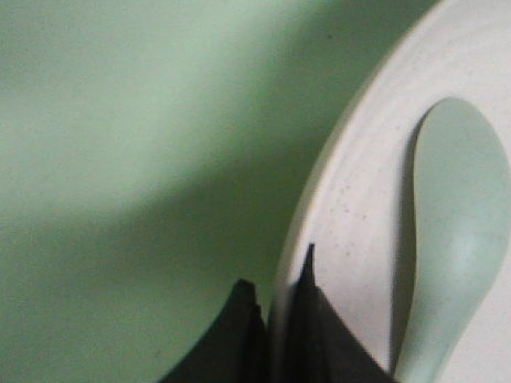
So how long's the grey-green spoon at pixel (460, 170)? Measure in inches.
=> 3.1 inches
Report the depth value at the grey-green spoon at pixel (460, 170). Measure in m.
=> 0.167 meters
